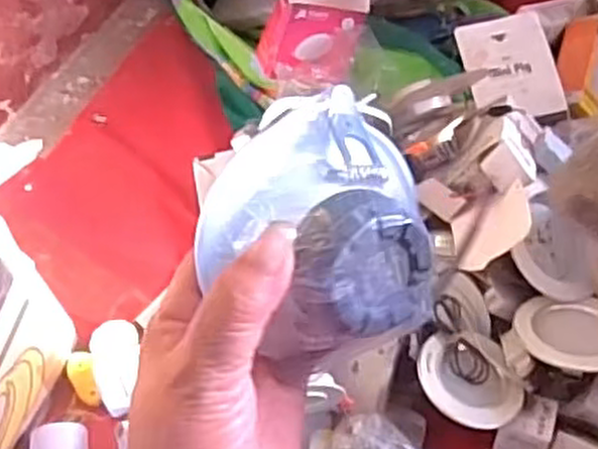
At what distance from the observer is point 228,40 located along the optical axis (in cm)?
102.0

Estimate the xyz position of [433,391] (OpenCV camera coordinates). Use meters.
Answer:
(0.130, 0.162, 0.766)

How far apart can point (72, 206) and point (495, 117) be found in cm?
56.6

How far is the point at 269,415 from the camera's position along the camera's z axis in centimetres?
31.7

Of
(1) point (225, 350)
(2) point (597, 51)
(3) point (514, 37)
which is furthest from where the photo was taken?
(2) point (597, 51)

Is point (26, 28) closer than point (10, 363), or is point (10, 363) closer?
point (10, 363)

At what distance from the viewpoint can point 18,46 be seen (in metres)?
1.072

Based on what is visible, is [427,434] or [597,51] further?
[597,51]

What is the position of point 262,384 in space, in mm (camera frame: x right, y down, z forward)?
(-15, 66, 329)

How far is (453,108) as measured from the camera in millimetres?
876

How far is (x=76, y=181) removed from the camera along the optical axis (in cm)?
108.9

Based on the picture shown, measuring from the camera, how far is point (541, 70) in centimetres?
91.0

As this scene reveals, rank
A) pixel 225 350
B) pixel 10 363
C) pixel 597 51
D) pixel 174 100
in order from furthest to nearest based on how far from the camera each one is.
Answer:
pixel 174 100 → pixel 597 51 → pixel 10 363 → pixel 225 350

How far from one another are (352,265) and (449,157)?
1.898 ft

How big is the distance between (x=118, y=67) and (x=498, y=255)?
0.682 m

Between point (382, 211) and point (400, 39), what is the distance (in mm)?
772

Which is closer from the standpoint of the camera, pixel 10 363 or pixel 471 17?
pixel 10 363

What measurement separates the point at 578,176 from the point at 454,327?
17.47 inches

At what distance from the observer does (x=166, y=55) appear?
1.221m

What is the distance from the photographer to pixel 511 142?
30.79 inches

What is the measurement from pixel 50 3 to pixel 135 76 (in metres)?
0.161

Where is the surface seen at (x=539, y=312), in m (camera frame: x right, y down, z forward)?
(0.239, 0.087, 0.785)

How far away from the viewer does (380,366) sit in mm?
779
